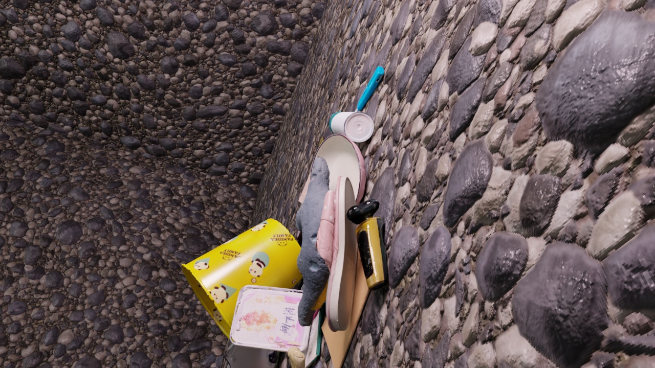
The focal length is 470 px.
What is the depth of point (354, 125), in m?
1.083
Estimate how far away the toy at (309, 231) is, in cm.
94.5
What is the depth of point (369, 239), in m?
0.725
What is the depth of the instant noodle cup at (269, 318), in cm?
105.3
